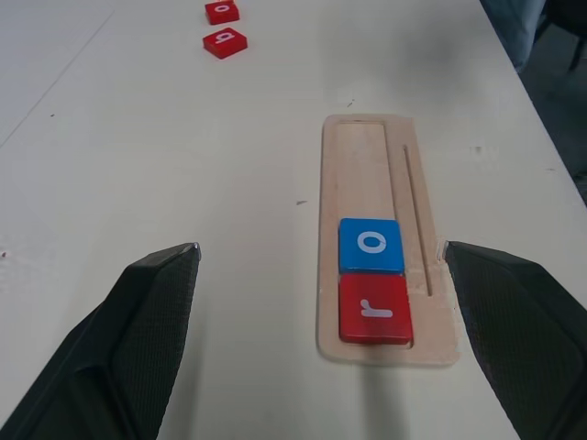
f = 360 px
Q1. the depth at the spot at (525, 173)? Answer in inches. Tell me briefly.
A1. From the lens, the spot at (525, 173) is about 8.7 in away.

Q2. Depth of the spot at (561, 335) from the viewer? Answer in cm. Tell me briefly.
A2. The spot at (561, 335) appears at a camera distance of 6.3 cm.

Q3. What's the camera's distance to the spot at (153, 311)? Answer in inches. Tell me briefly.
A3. The depth of the spot at (153, 311) is 2.9 in.

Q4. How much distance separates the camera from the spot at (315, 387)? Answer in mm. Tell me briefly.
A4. Relative to the camera, the spot at (315, 387) sits at a depth of 152 mm.

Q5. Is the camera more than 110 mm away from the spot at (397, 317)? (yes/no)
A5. Yes.

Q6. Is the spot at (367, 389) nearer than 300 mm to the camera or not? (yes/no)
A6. Yes.

